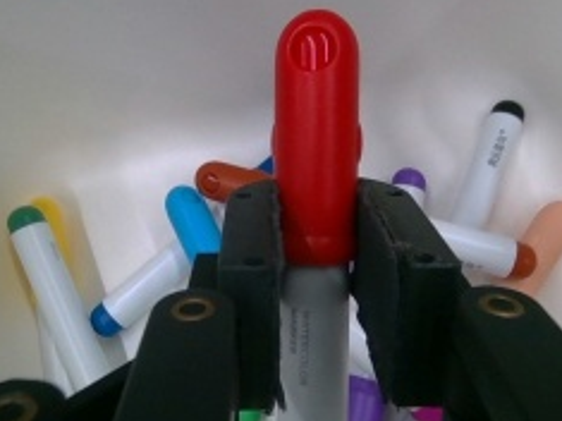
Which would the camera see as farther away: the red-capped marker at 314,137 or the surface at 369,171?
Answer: Looking at the red-capped marker at 314,137 and the surface at 369,171, the one further back is the surface at 369,171.
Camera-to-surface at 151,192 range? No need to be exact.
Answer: From the viewpoint of this photo, the surface at 151,192 is 0.24 m away.
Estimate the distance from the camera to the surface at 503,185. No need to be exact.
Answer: In camera coordinates, the surface at 503,185 has a depth of 0.23 m.
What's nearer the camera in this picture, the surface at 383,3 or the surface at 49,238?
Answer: Of the surface at 383,3 and the surface at 49,238, the lower depth value goes to the surface at 383,3.
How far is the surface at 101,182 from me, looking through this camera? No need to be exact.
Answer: The camera is separated from the surface at 101,182 by 0.24 m.
